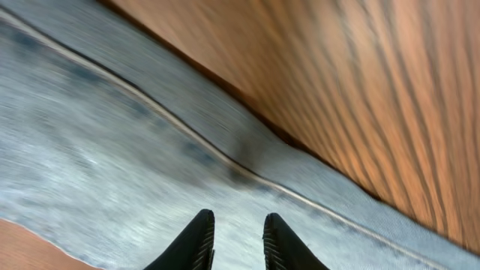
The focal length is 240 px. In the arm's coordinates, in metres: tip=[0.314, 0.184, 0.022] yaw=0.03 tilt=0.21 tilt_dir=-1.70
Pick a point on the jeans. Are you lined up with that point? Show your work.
Jeans: at (133, 148)
Where the gripper would land: (241, 167)
Offset right in the picture ≈ -0.051 m
Offset up in the picture ≈ 0.010 m
Picture right, in the arm's axes = (cos(yaw), sin(yaw)) = (cos(0.03), sin(0.03)) = (1.000, 0.030)
Picture up, in the arm's axes = (-sin(yaw), cos(yaw)) = (-0.030, 1.000)
Move = offset right × picture right + offset up × picture up = -0.051 × (1.000, 0.030) + 0.010 × (-0.030, 1.000) = (-0.051, 0.008) m
Goal = tip + move = (0.314, 0.184) + (-0.051, 0.008) = (0.263, 0.192) m
Length of the move = √((-0.051)² + 0.008²) = 0.052 m
Lined up (within 0.02 m)? 0.052 ≥ 0.02, so no
